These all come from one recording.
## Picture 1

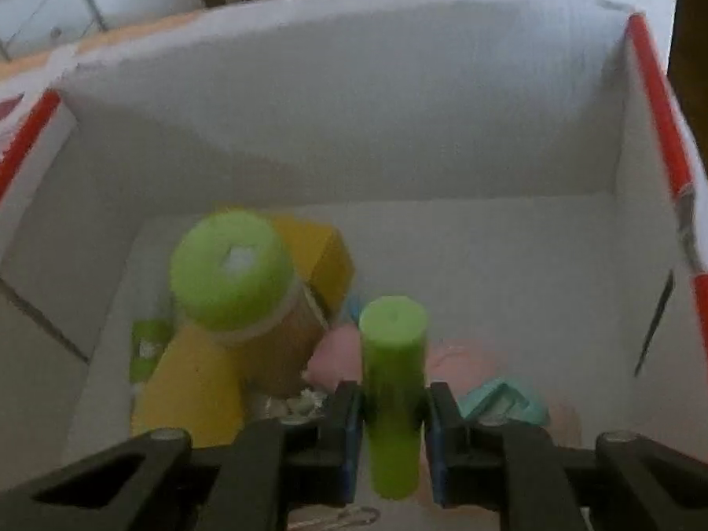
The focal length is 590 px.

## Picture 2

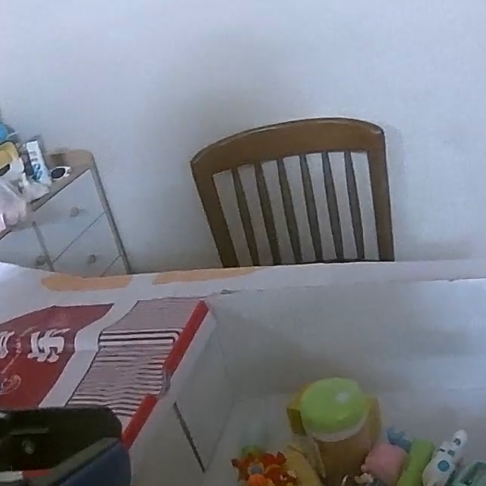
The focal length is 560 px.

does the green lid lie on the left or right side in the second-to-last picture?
Left.

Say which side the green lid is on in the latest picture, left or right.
Right.

